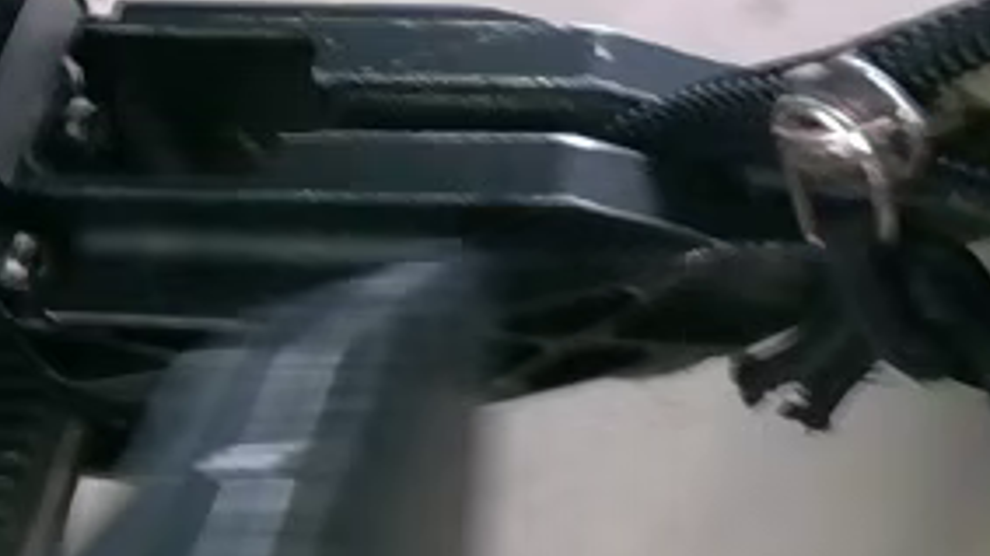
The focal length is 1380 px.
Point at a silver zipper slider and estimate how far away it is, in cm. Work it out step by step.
Pixel: (851, 134)
Opposite edges: (831, 56), (879, 235)
Span in the image = √((879 − 831)² + (235 − 56)²) = 185 px
Real span ≈ 1.3 cm
Depth = focal length × real span / span in the image = 1380 × 1.3 / 185 = 9.7 cm
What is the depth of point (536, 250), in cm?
10.5
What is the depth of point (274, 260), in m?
0.109
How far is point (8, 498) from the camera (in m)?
0.115
